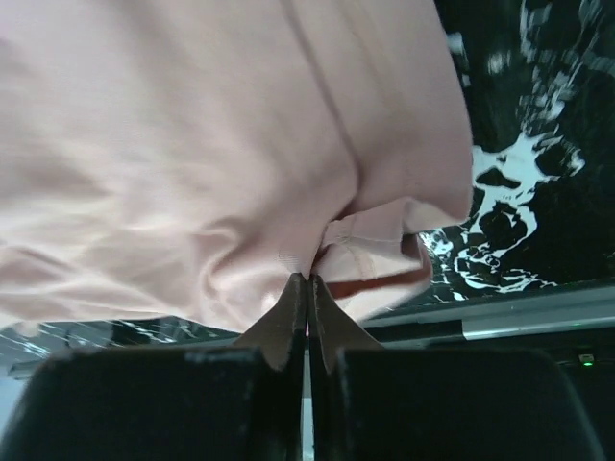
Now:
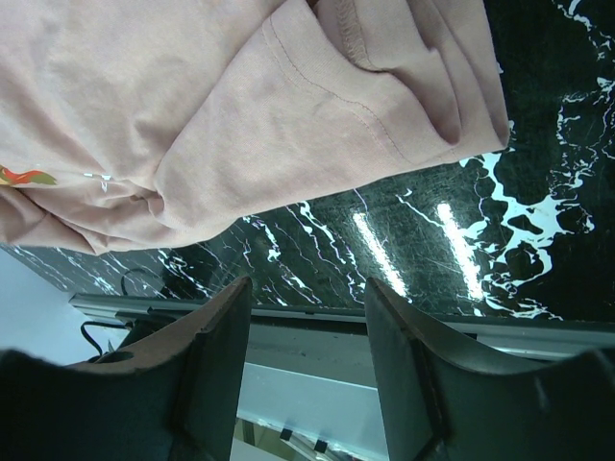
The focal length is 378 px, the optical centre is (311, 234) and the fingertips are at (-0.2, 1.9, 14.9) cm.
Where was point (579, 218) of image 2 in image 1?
[564, 156]
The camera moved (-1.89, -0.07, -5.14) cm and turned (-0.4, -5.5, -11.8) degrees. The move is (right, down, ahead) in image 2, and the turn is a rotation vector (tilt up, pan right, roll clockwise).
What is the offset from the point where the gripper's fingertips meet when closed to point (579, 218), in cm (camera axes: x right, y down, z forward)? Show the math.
In image 1: (564, 156)
Lens distortion: small
Without the rotation = (564, 156) rotated by (0.4, 5.5, 11.8) degrees = (633, 209)
Disparity in x = 633 - 579 = 54 px
Pixels from centre = 633 - 311 = 322 px
Depth = (focal length * move right - pixels from centre * move ahead) / disparity = (378 * (-1.89) - 322 * (-5.14)) / 54 = (-714.42 - (-1655.08)) / 54 = 940.66 / 54 = 17.4 cm
Right of the camera ~ 12.5 cm
Down from the camera ~ -0.8 cm
Offset = (right, down, depth) - fingertips = (12.5, -0.8, 17.4) - (-0.2, 1.9, 14.9) = (12.7, -2.7, 2.5) cm
Is that point where the fingertips would close? no
